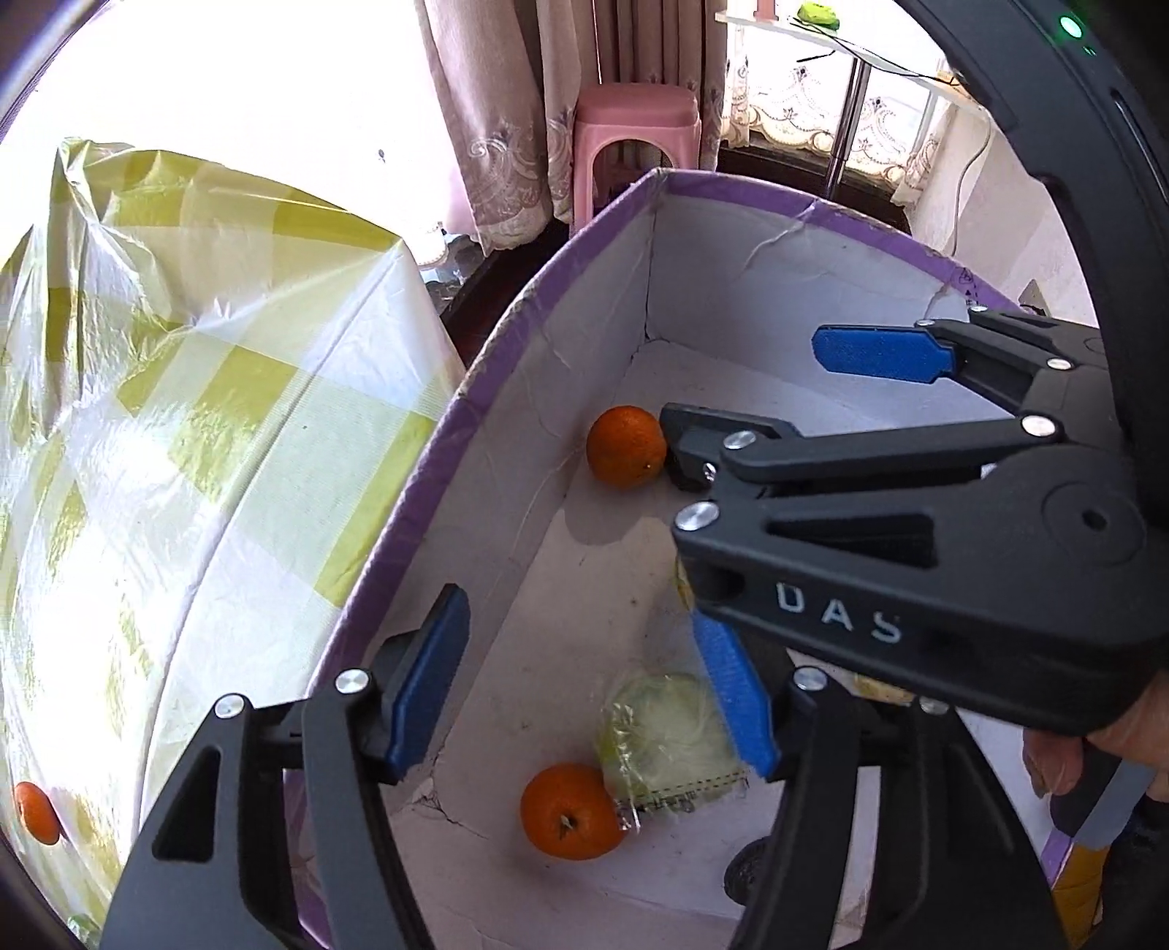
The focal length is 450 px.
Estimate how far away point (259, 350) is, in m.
0.139
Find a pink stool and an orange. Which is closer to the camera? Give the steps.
Pink stool: at (636, 107), depth ≈ 70.8 cm
Orange: at (627, 457), depth ≈ 20.0 cm
Depths: 20.0 < 70.8
Closer to the camera: orange
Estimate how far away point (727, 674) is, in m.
0.083
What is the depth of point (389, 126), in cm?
62.9
